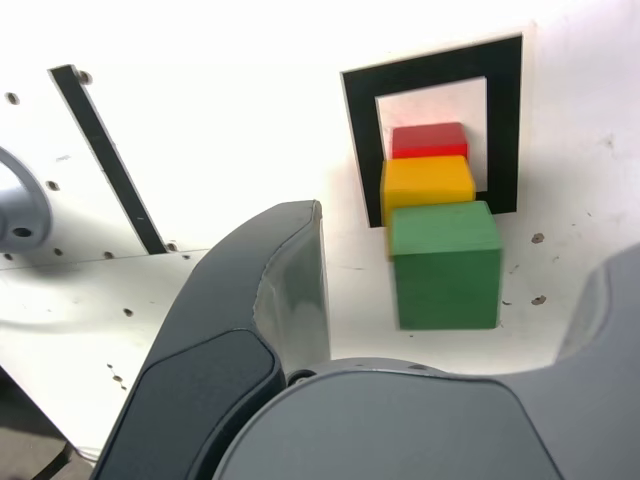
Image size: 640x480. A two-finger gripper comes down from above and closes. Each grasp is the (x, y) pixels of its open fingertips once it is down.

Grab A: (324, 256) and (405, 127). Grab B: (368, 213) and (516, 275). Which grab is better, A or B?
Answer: B

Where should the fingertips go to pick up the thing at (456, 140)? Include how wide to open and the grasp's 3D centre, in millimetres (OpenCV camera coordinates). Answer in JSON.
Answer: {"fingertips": [[368, 243], [515, 235]], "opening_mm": 64, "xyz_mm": [55, 0, 175]}

